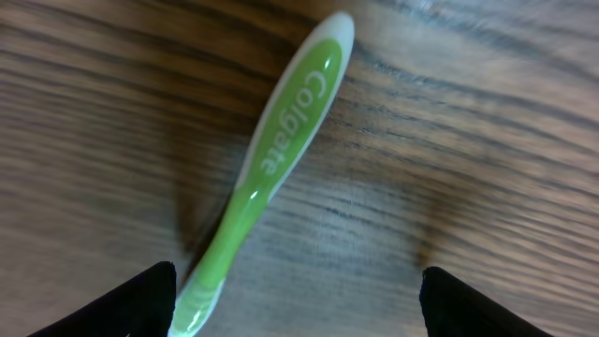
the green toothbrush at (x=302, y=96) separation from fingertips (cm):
6
